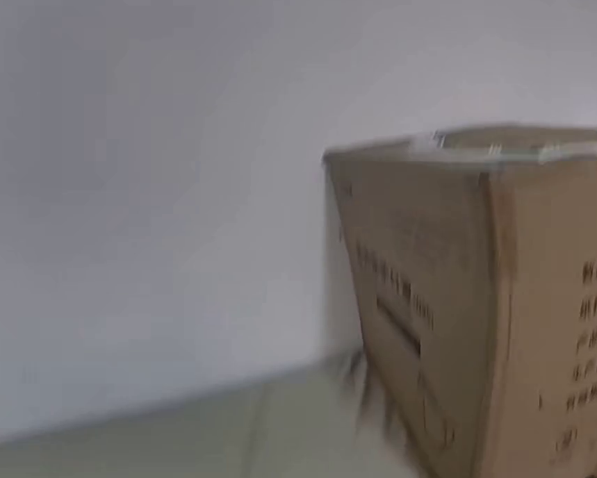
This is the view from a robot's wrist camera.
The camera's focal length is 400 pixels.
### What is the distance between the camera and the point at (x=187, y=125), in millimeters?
865 mm

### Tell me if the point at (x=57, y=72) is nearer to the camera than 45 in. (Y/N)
Y

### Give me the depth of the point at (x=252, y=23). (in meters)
0.845 m

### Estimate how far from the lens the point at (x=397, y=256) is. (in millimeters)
650 mm

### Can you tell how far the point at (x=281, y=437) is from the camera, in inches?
29.4 in

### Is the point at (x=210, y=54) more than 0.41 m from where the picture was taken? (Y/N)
Y

